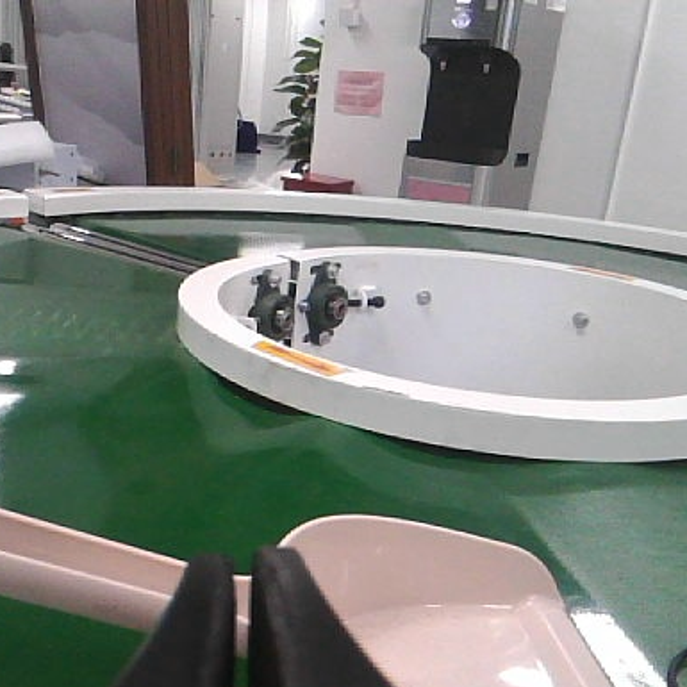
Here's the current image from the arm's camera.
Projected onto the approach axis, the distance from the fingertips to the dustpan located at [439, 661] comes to 22cm.
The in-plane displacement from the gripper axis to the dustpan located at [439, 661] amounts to 9cm to the right and 18cm down.
